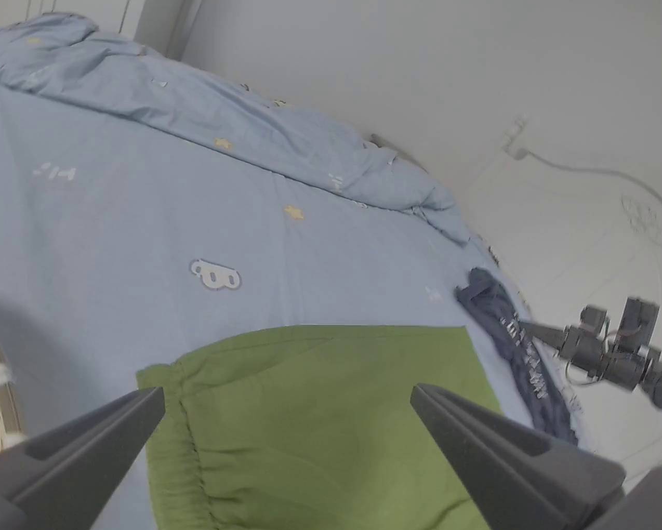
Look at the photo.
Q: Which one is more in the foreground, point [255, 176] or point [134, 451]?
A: point [134, 451]
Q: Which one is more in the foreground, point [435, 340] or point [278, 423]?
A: point [278, 423]
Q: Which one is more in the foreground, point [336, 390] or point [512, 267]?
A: point [336, 390]
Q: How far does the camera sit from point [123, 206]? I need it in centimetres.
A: 22.6 centimetres
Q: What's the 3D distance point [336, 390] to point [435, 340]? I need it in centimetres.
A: 21.1 centimetres
